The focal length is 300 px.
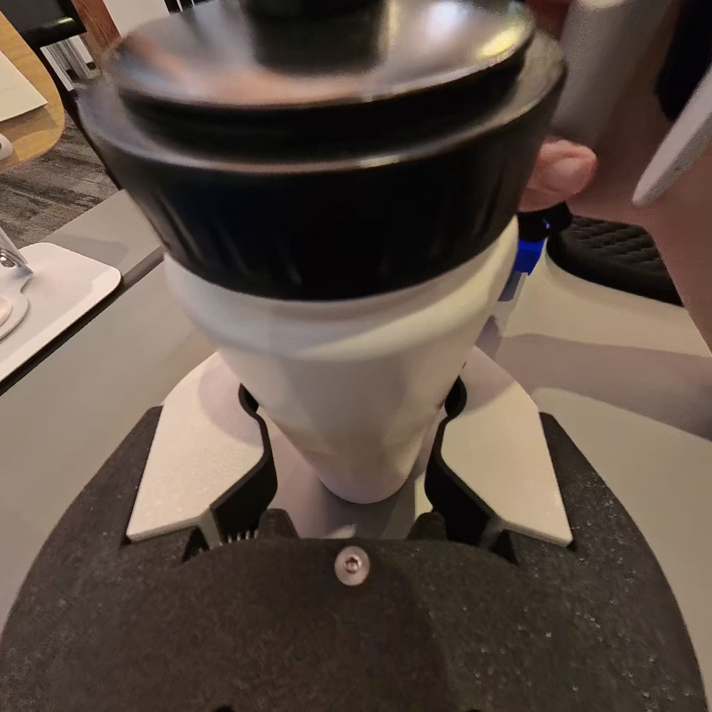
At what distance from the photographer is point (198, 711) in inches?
1.42

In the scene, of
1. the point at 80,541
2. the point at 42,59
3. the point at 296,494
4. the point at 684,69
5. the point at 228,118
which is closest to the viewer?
the point at 228,118

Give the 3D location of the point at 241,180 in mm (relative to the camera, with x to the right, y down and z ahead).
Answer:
(-12, -19, 32)

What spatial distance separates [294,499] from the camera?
0.651 ft

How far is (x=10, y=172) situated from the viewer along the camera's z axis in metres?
2.083

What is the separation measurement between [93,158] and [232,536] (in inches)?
122.28

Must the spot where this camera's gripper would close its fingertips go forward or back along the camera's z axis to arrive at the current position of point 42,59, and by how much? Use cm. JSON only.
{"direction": "forward", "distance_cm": 42.7}

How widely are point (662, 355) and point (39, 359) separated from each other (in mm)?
544

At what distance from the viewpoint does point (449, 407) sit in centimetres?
10.4

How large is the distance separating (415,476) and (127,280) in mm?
356

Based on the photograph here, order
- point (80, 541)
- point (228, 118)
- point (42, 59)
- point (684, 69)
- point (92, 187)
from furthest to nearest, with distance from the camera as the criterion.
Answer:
point (92, 187)
point (42, 59)
point (684, 69)
point (80, 541)
point (228, 118)

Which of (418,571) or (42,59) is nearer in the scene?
(418,571)

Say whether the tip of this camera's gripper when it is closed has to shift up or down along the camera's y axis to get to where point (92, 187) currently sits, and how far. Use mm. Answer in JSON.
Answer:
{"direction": "up", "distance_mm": 1063}

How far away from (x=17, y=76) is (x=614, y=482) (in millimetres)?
503

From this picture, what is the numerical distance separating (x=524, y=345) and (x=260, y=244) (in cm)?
27.1

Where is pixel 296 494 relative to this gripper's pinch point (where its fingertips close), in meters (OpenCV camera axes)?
(-0.039, 0.101, 0.056)

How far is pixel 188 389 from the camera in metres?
0.093

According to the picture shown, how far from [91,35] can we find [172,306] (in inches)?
115.49

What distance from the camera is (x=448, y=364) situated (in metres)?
0.066

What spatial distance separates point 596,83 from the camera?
3.76 inches

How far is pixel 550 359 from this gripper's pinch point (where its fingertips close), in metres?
0.195

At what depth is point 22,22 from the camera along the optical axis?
52.1 centimetres

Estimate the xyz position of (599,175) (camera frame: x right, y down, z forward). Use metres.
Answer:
(0.104, -0.077, 0.127)

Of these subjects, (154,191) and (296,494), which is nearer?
(154,191)

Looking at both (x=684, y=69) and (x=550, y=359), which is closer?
(x=684, y=69)

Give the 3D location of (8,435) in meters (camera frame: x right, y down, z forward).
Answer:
(-0.271, 0.062, 0.233)

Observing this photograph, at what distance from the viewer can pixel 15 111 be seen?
0.215 meters
